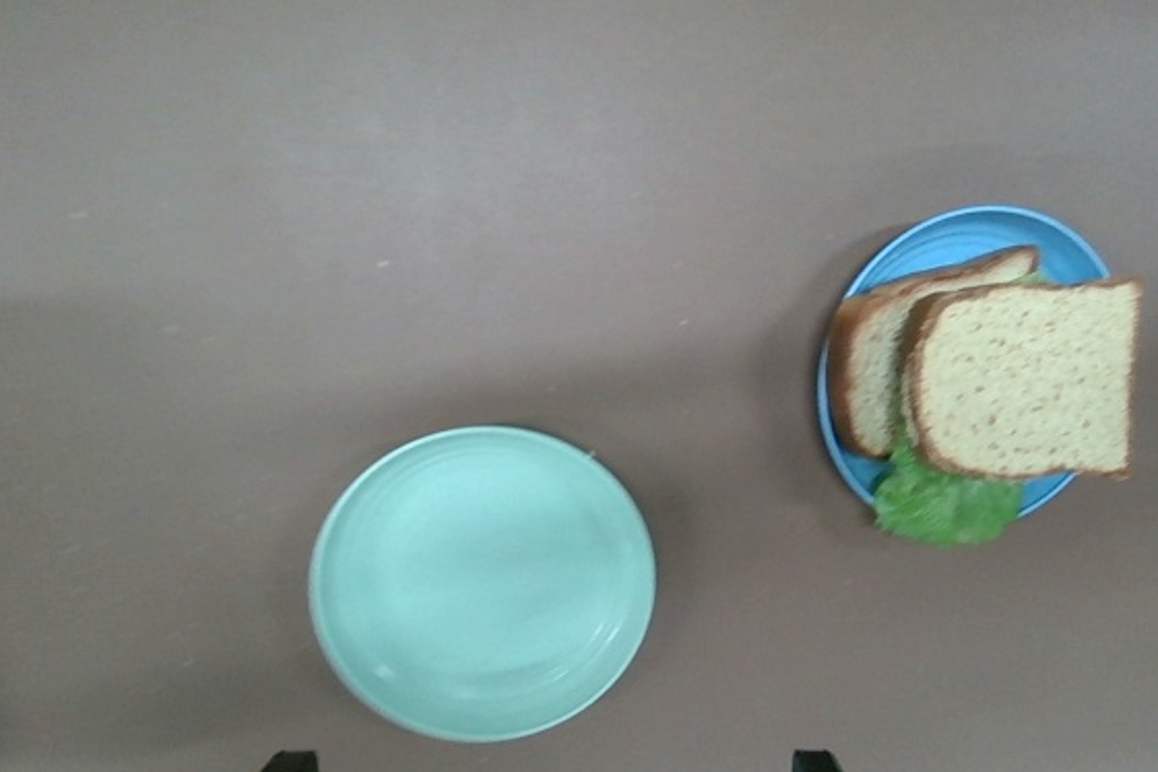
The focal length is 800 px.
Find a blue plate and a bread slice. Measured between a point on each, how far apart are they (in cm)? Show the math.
Blue plate: pixel (977, 230), depth ≈ 47.4 cm
Bread slice: pixel (1018, 382), depth ≈ 43.8 cm
Gap across the image ≈ 9.5 cm
Depth gap = 47.4 − 43.8 = 3.6 cm
Straight-line distance = √(gap across the image² + depth gap²) = √(9.5² + 3.6²) = 10.2 cm
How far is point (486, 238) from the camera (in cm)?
44.7
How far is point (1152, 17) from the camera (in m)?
0.466
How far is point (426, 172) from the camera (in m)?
0.434
